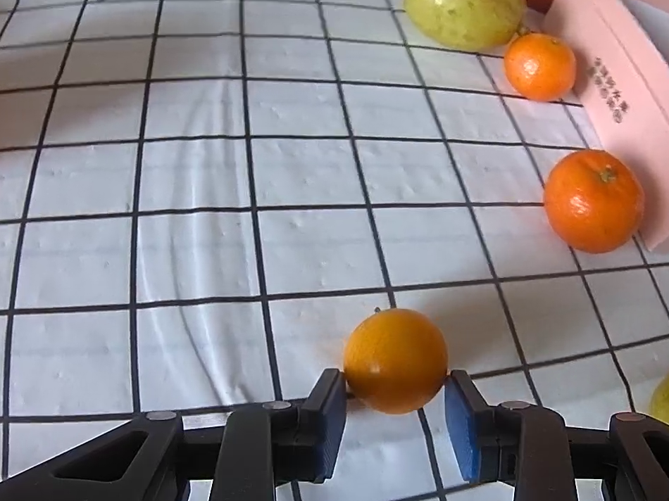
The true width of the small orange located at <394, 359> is 1.2 inches.
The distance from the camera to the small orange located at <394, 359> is 5.5 inches.
